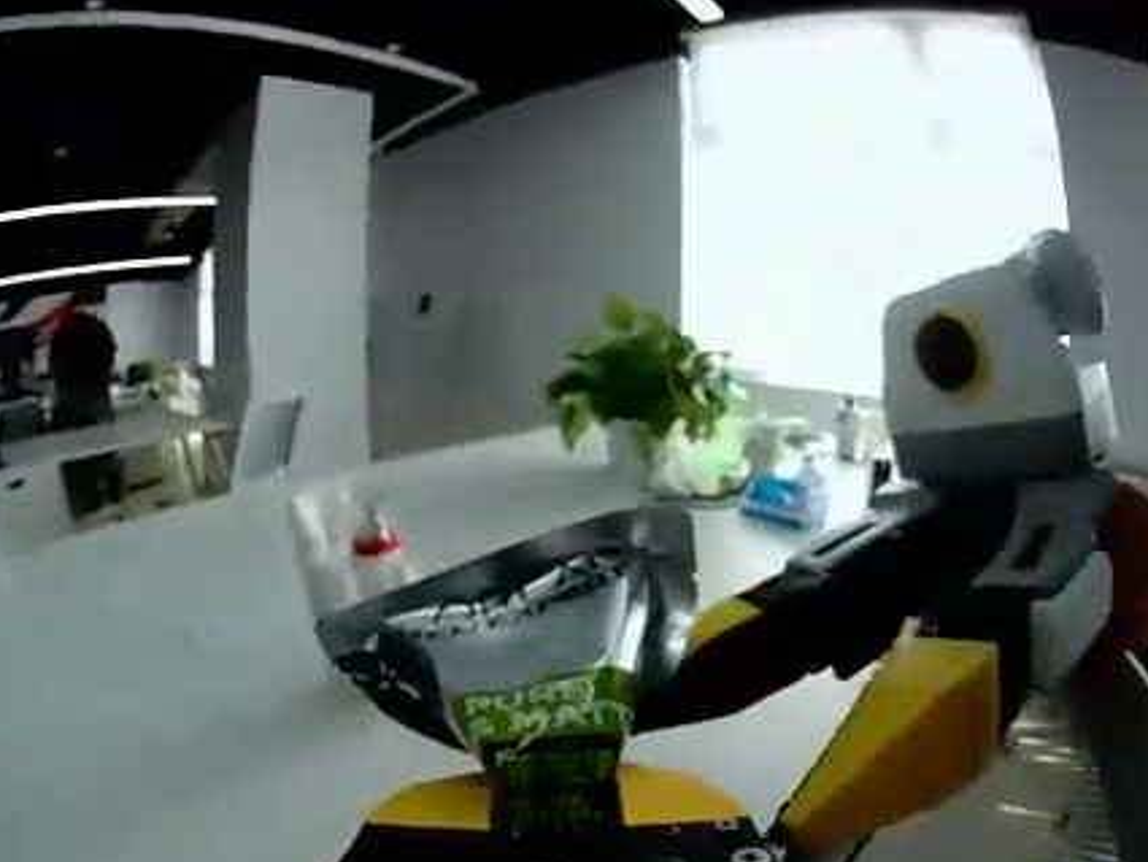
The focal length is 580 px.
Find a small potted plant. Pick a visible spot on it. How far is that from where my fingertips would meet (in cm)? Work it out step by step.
Where the fingertips would meet: pixel (550, 727), depth ≈ 12.4 cm
Small potted plant: pixel (638, 385), depth ≈ 112.2 cm
Ahead = object depth - fingertip depth = 112.2 - 12.4 = 99.8 cm
Right of the fingertips ≈ 15.7 cm
Down from the fingertips ≈ -29.2 cm
Straight-line distance = √(ahead² + right² + down²) = √(99.8² + 15.7² + (-29.2)²) = 105.2 cm
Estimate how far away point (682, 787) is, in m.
0.09
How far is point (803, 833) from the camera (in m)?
0.08
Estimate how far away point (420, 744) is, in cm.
40.0
